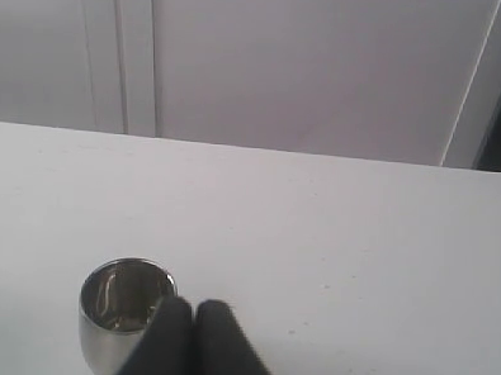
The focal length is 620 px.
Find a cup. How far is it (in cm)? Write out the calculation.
Location: (123, 293)
Edges: (83, 351), (149, 261)
Apparent span = sqrt((149 - 83)^2 + (351 - 261)^2) = 112 px
True span: about 7.9 cm
Depth = focal length * true span / apparent span = 620 * 7.9 / 112 = 43.7 cm
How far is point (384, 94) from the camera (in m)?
1.117
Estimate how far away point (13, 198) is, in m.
0.648
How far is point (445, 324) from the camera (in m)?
0.526
